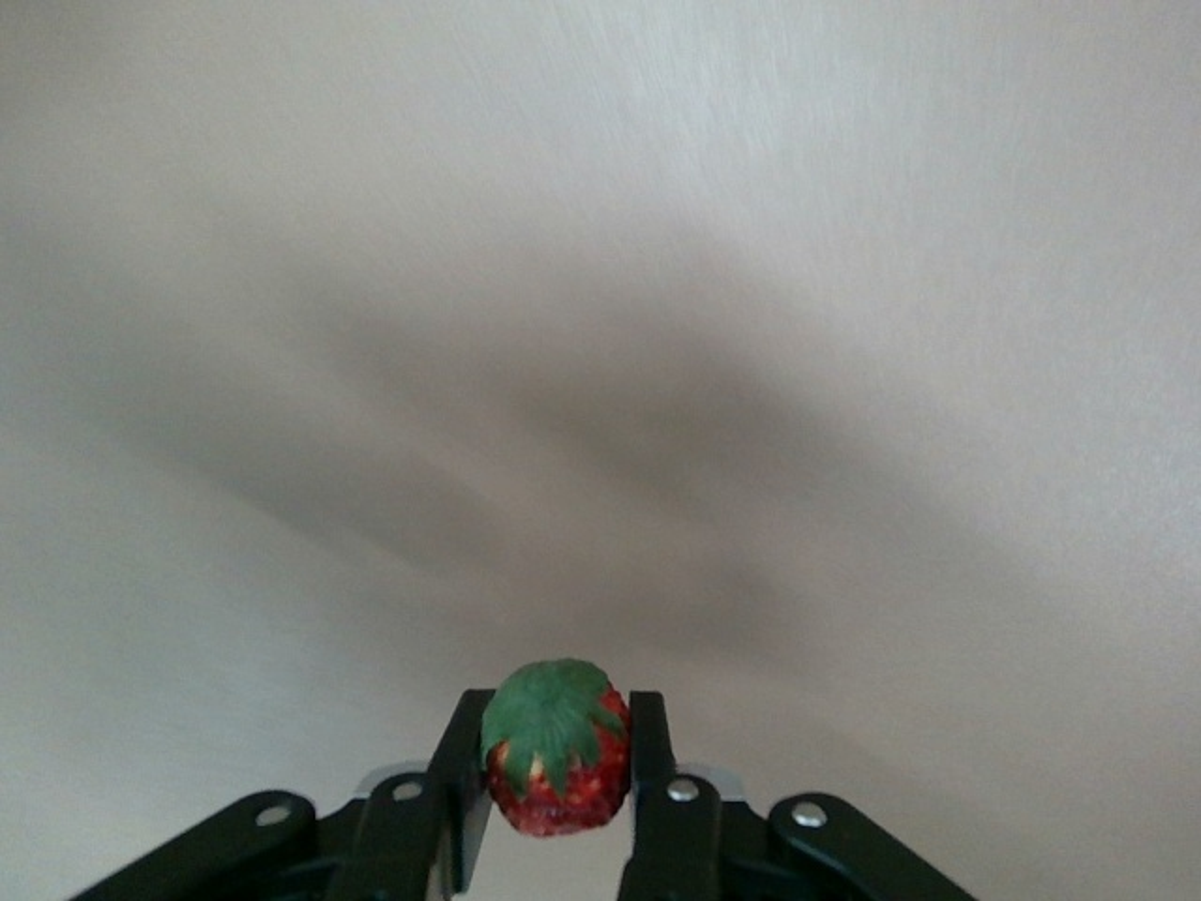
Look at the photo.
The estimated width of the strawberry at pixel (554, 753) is 2.7 centimeters.
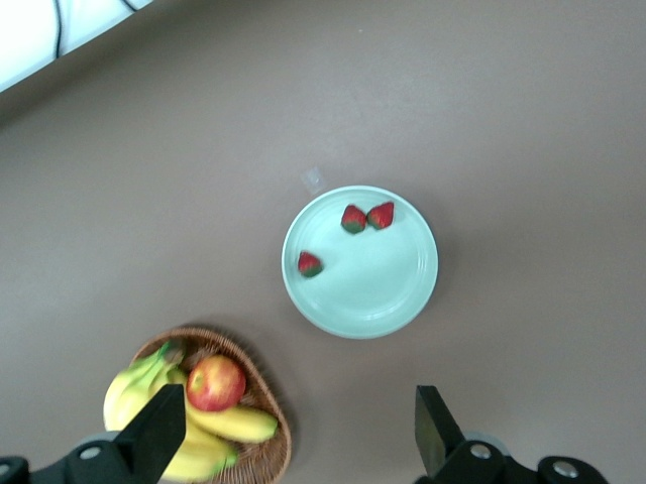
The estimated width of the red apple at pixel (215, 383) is 7.9 centimeters.
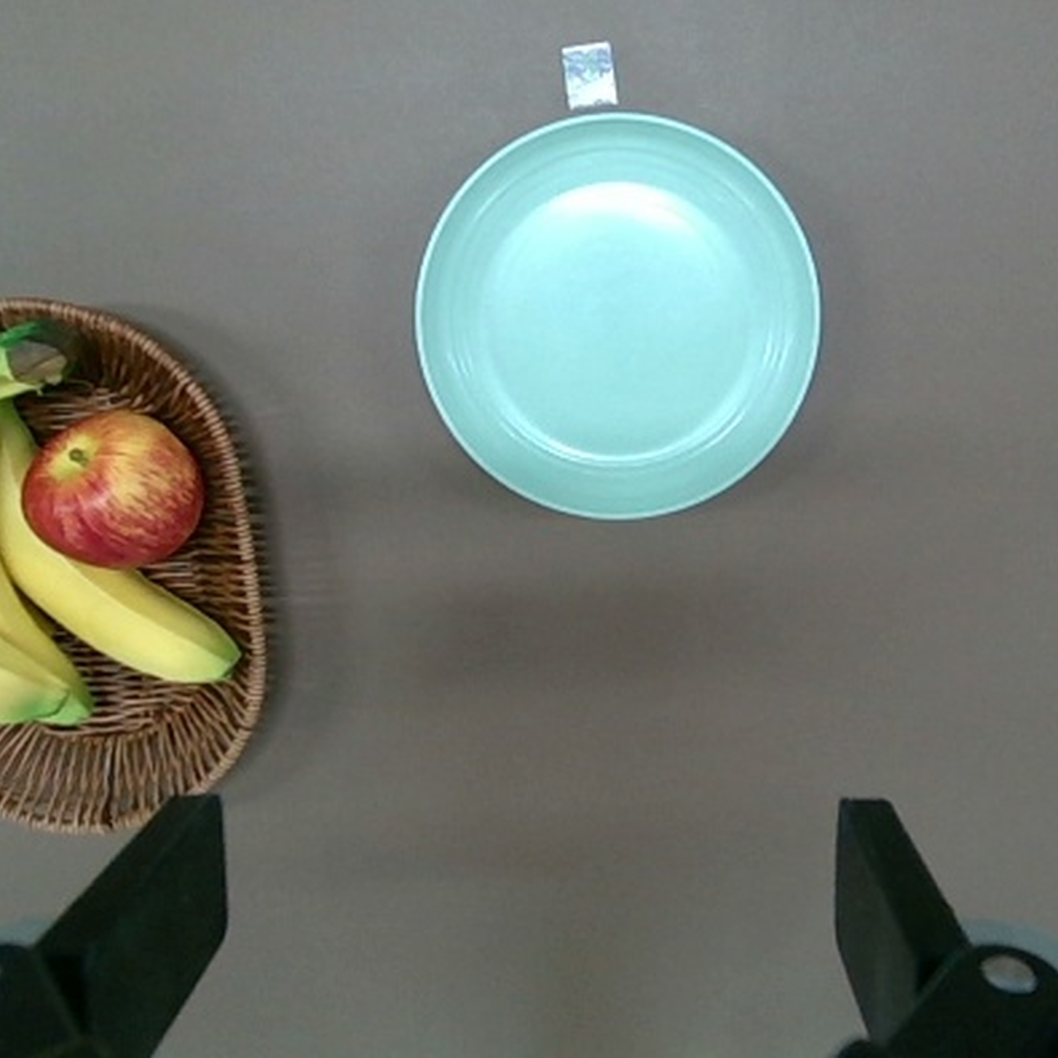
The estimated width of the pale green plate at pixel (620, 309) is 20.0 centimeters.
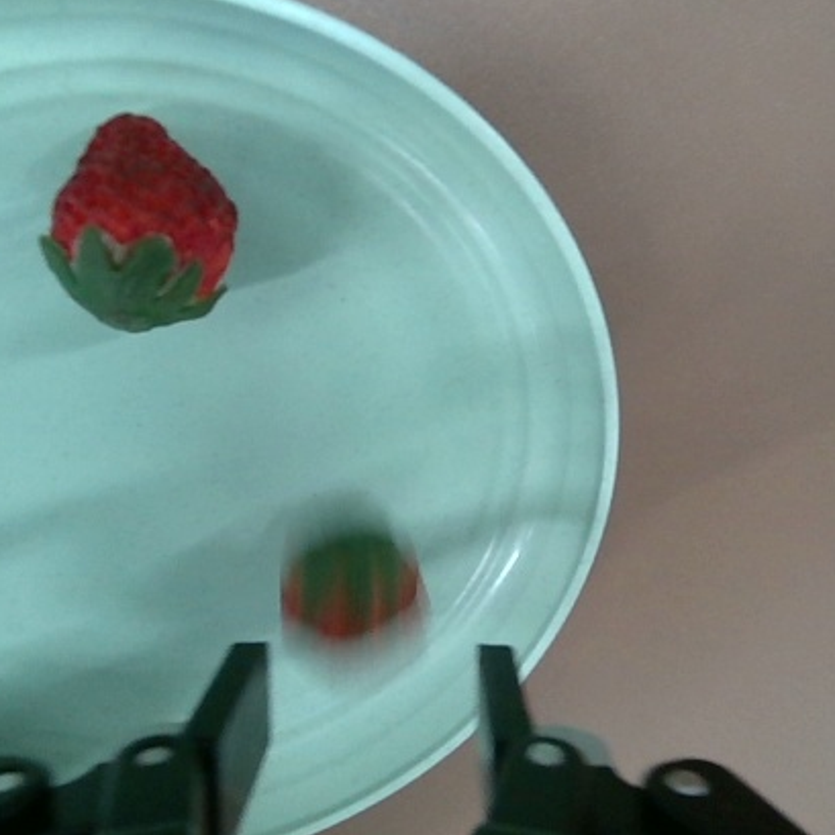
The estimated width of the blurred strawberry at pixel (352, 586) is 3.2 centimeters.
